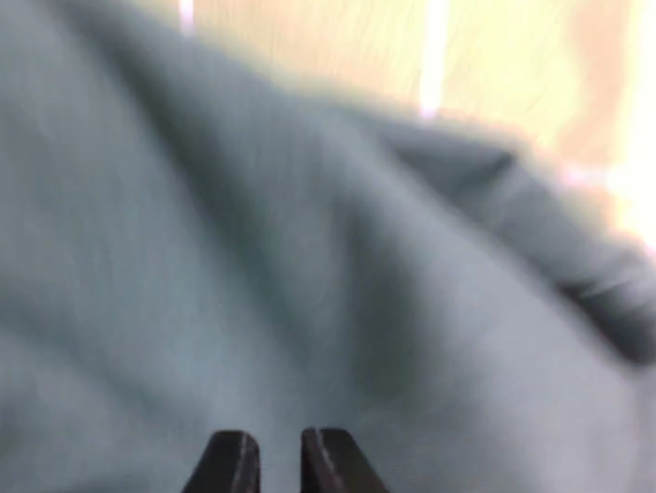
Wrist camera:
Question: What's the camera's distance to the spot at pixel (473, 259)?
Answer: about 16.8 cm

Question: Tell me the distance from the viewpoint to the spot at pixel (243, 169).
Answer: about 16.2 cm

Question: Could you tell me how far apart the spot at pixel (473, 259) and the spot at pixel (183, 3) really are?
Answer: about 7.4 cm

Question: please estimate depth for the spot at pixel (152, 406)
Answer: about 16.3 cm

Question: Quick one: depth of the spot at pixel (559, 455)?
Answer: about 17.1 cm

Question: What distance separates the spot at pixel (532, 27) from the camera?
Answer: about 16.9 cm

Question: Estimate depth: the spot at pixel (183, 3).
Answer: about 15.9 cm

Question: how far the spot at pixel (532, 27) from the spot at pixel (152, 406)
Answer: about 10.4 cm

